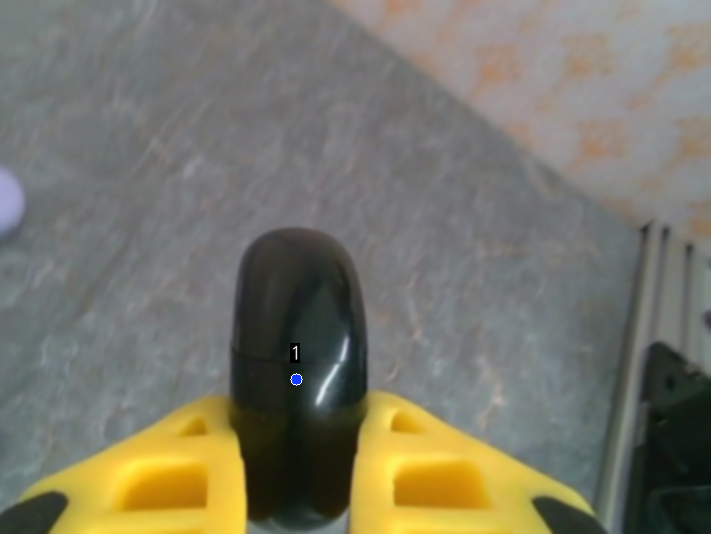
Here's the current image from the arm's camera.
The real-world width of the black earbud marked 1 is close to 2 cm.
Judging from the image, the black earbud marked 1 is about 4 cm long.
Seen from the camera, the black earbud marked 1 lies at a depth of 7 cm.
